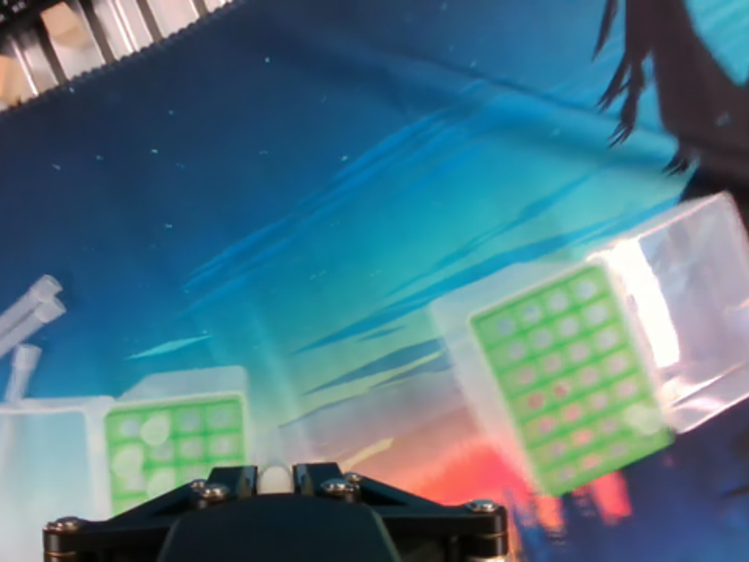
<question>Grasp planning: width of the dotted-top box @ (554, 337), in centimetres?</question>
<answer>8.5 cm.</answer>
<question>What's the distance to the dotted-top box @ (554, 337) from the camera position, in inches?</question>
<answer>16.9 in.</answer>
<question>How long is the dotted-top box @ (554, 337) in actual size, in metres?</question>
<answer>0.123 m.</answer>
